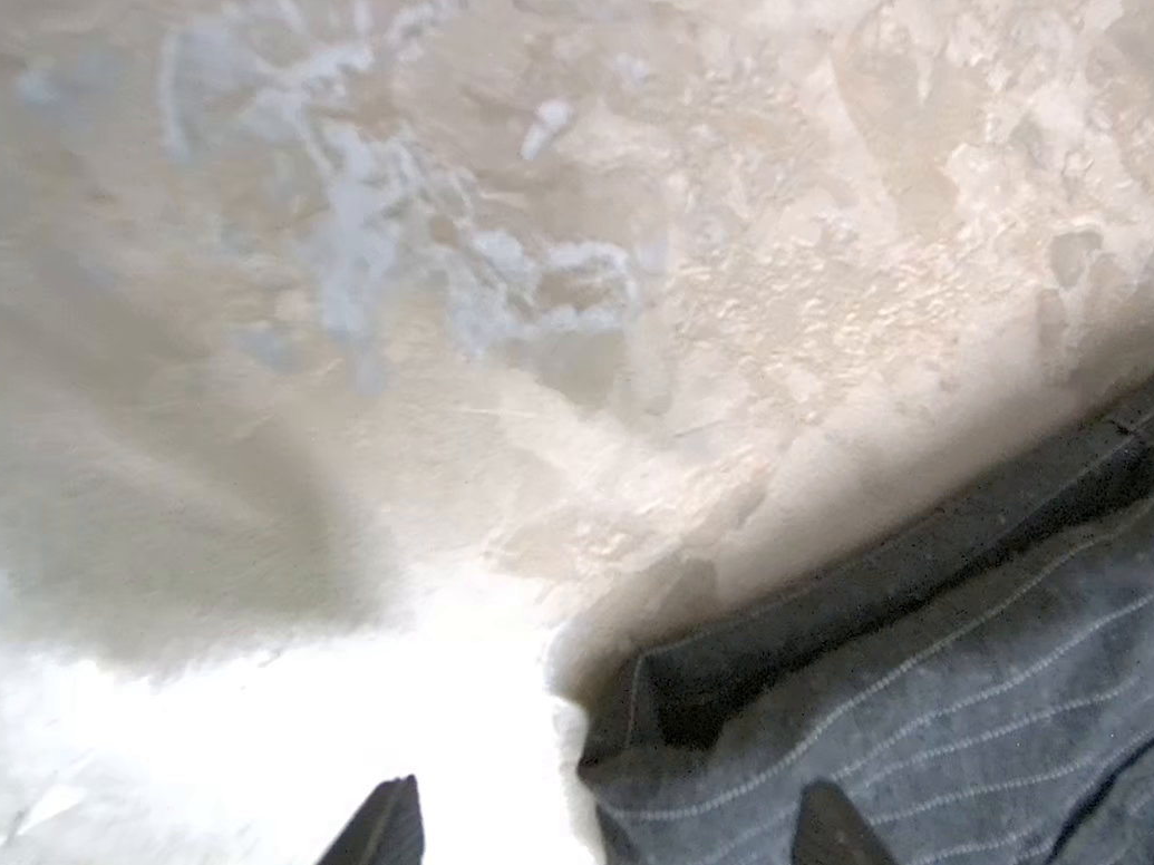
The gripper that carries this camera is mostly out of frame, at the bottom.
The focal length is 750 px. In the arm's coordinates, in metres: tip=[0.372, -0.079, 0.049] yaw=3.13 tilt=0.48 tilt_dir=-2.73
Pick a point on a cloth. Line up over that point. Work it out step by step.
Cloth: pixel (1143, 689)
Spot straight below the gripper: (507, 663)
Offset right in the image ≈ 0.129 m
Offset up in the image ≈ -0.025 m
Image right, in the arm's axes = (cos(yaw), sin(yaw)) = (cos(3.13), sin(3.13)) = (-1.000, 0.012)
Image up, in the arm's axes = (-sin(yaw), cos(yaw)) = (-0.012, -1.000)
Move = offset right · image right + offset up · image up = 0.129 · (-1.000, 0.012) + (-0.025) · (-0.012, -1.000) = (-0.129, 0.027) m
New position = tip + move = (0.372, -0.079) + (-0.129, 0.027) = (0.243, -0.052) m
Length of the move = √((-0.129)² + 0.027²) = 0.132 m
Lined up already (within 0.02 m)? 0.132 ≥ 0.02, so no
